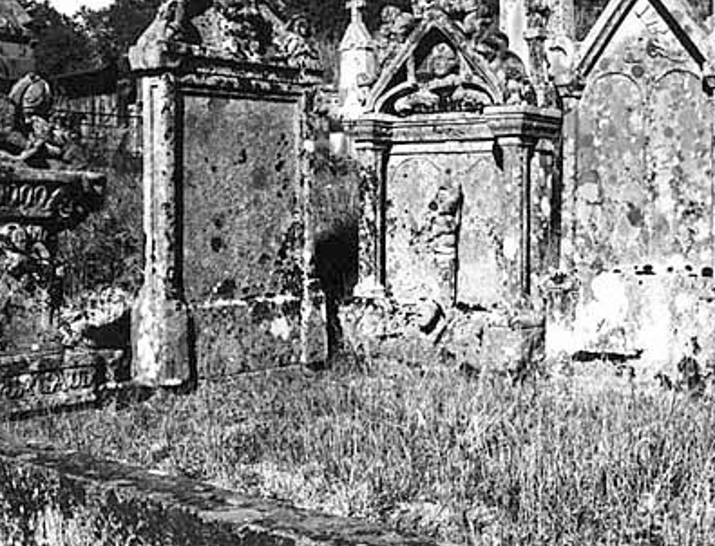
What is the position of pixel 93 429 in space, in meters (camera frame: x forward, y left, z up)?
(5.46, 1.26, -0.75)

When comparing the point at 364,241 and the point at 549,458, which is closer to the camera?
the point at 549,458

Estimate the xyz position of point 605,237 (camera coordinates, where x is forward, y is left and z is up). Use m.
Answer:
(7.82, -1.76, 0.25)

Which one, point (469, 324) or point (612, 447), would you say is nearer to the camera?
point (612, 447)

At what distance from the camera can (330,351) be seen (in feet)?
26.3

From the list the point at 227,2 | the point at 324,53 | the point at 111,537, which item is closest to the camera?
the point at 111,537

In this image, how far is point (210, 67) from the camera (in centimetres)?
684

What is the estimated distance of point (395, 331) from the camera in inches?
326

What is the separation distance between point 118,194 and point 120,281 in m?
2.55

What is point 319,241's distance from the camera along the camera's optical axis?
1163cm

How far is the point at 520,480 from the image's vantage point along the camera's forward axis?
4279 millimetres

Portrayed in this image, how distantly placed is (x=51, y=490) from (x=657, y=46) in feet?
16.8

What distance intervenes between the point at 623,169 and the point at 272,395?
9.98ft

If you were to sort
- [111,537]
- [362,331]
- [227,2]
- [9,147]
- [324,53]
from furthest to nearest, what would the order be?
[324,53] > [362,331] > [227,2] > [9,147] > [111,537]

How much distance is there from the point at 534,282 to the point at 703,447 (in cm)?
324

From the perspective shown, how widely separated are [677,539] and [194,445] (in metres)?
2.47

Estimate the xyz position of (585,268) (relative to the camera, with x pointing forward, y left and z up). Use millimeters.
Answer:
(7779, -1606, 32)

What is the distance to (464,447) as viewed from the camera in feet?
16.3

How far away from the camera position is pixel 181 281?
267 inches

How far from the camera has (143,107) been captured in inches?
263

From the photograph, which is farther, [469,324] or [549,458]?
[469,324]

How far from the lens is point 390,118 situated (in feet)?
27.6

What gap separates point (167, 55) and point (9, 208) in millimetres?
1432
